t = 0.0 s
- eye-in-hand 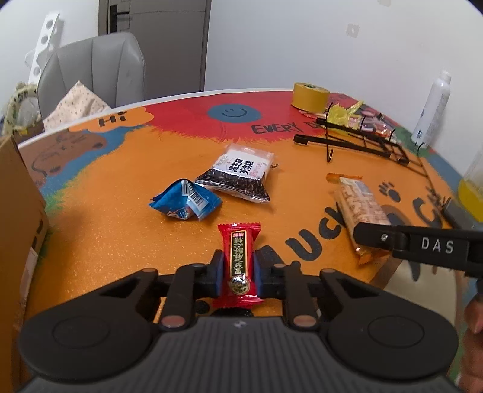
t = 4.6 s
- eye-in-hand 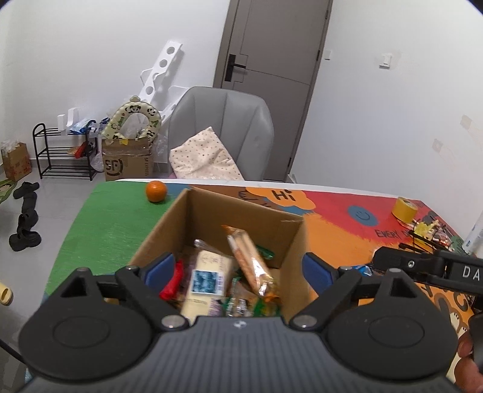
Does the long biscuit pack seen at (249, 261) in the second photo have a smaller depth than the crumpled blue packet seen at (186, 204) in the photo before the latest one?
Nope.

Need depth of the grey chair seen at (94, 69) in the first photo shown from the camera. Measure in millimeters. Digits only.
662

